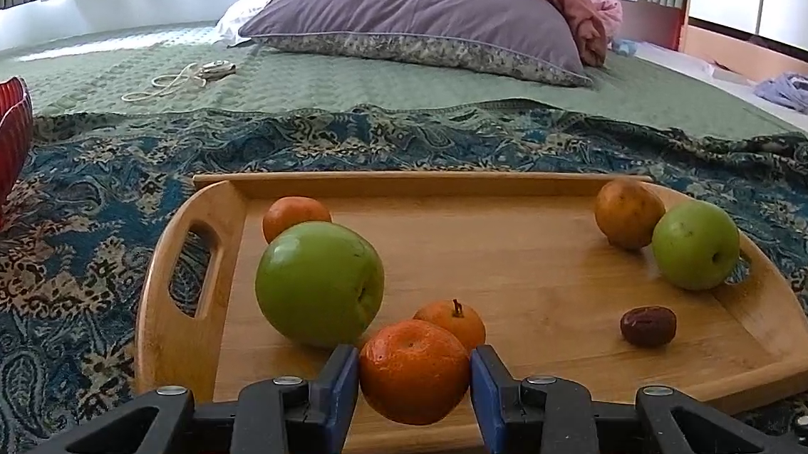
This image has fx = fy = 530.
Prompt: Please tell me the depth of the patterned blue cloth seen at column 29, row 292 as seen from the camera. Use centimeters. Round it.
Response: Looks like 26 centimeters.

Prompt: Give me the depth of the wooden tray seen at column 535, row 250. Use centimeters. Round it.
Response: Depth: 34 centimeters.

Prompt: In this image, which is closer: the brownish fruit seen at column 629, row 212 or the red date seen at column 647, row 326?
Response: The closer one is the red date.

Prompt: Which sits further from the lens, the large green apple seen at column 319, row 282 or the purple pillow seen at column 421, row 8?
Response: The purple pillow is the more distant one.

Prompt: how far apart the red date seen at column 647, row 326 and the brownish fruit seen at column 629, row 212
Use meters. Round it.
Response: About 0.10 meters.

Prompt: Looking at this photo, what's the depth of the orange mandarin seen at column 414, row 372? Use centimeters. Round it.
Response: That's 14 centimeters.

